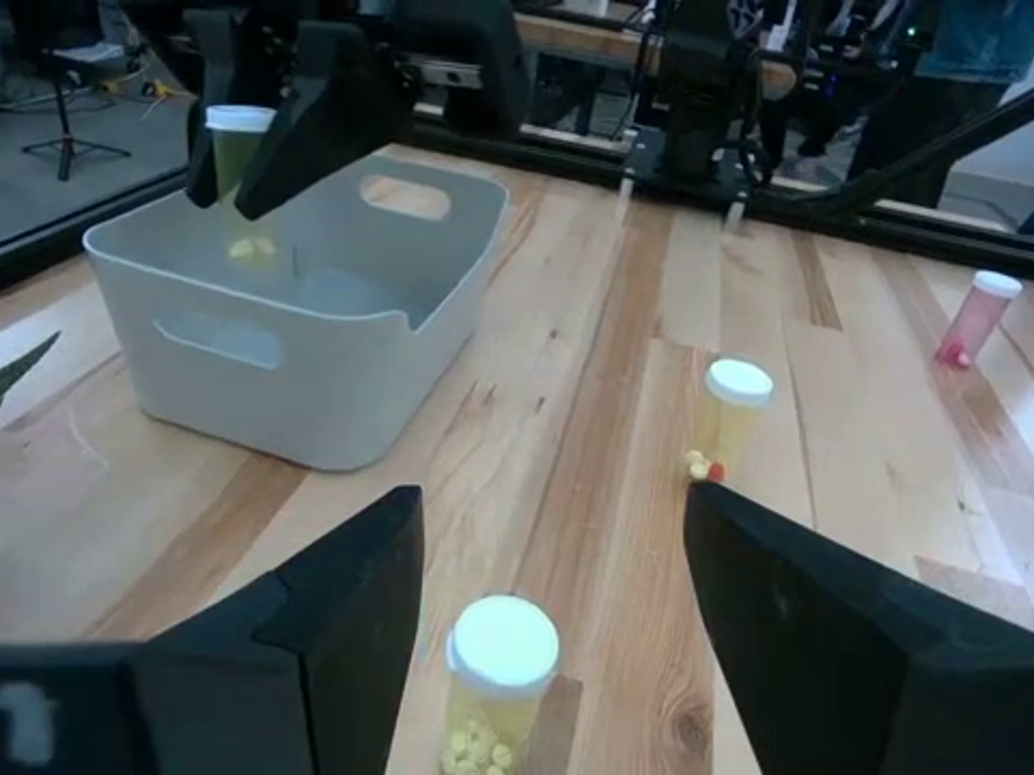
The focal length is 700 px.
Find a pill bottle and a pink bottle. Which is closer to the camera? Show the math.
Pill bottle: at (505, 642), depth ≈ 18.3 cm
Pink bottle: at (994, 291), depth ≈ 45.3 cm
Compare the depths: 18.3 < 45.3
Closer to the camera: pill bottle
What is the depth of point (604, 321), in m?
0.47
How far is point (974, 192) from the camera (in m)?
3.41
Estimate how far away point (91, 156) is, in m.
3.04
